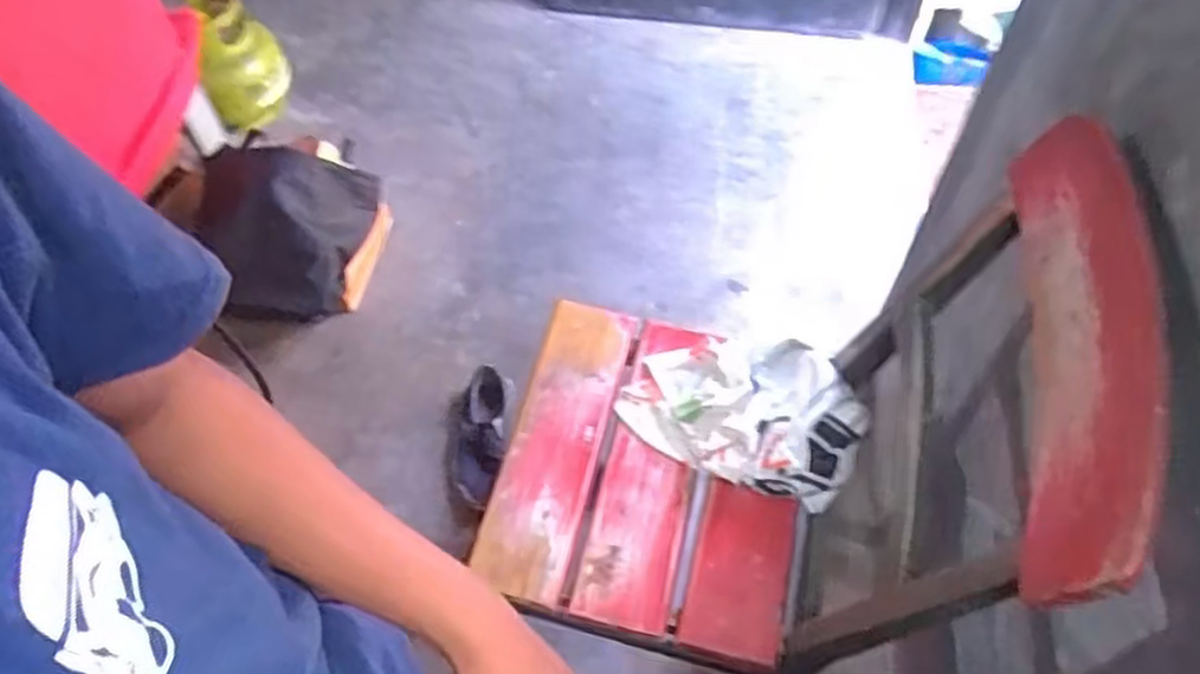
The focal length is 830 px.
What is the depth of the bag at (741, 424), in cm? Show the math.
Opposite edges: (641, 364), (858, 447)
Physical span ≈ 29.0 cm
Apparent span = √((858 - 641)² + (447 - 364)²) = 232 px
Depth = focal length · physical span / apparent span = 830 · 29.0 / 232 = 103.8 cm
